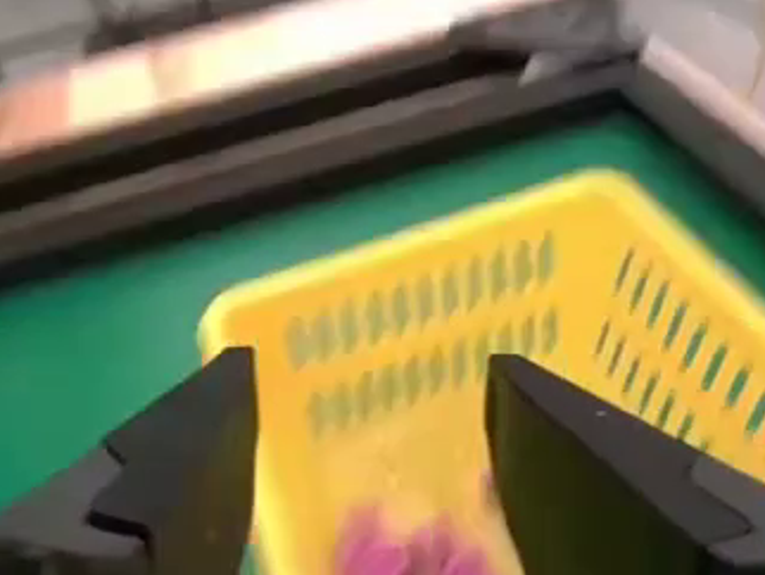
Query: In order to align with the yellow tray at (x=654, y=369), should the arm translate left or right?
[A] right
[B] left
Result: [A] right
Query: Distance the end effector must still advance to come level with the yellow tray at (x=654, y=369)?
[A] 6.9 cm
[B] 13.2 cm
[C] 3.5 cm
Result: [A] 6.9 cm
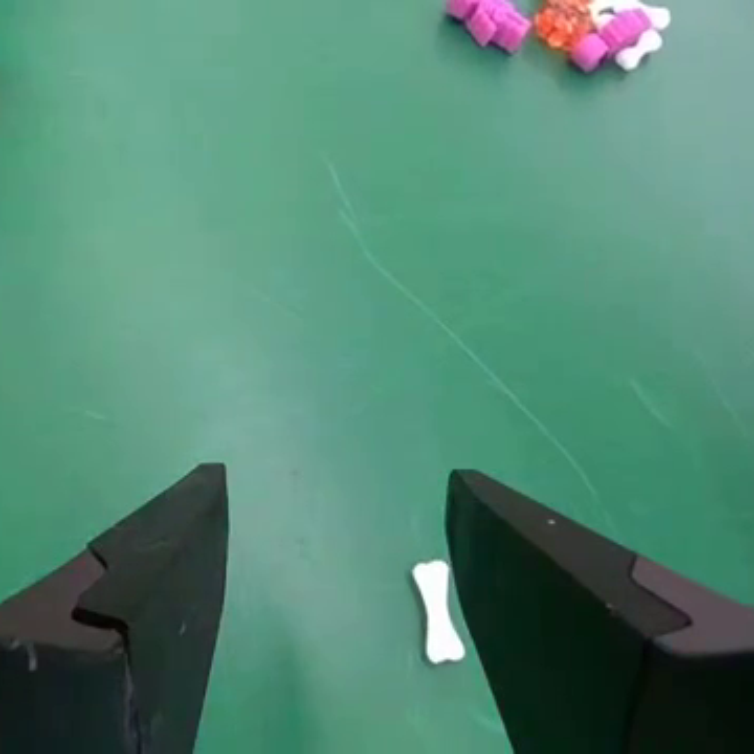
Query: In order to align with the white bone at (x=440, y=614), should the arm translate left or right?
[A] left
[B] right
Result: [B] right
Query: Distance the end effector must still advance to come level with the white bone at (x=440, y=614)?
[A] 7.7 cm
[B] 12.5 cm
[C] 2.9 cm
[D] 4.7 cm
Result: [D] 4.7 cm
